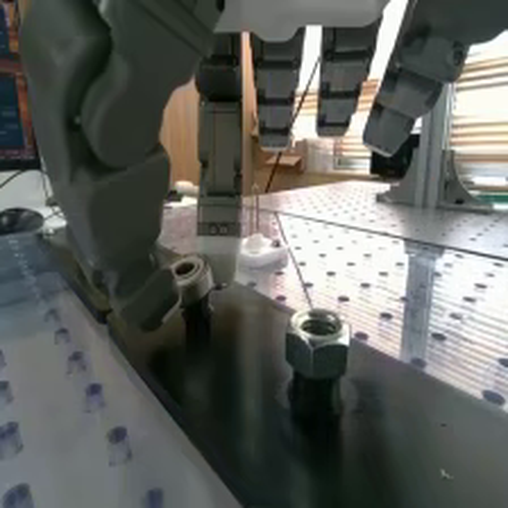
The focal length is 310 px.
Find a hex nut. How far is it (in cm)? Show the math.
Pixel: (316, 339)
Edge pixels: (318, 309), (318, 377)
Size in pixels = 377 − 309 = 68 px
True size ≈ 2.0 cm
Depth = focal length × true size / size in pixels = 310 × 2.0 / 68 = 9.1 cm
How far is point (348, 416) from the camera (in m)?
0.091
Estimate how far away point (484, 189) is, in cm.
185.1
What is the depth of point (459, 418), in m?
0.090
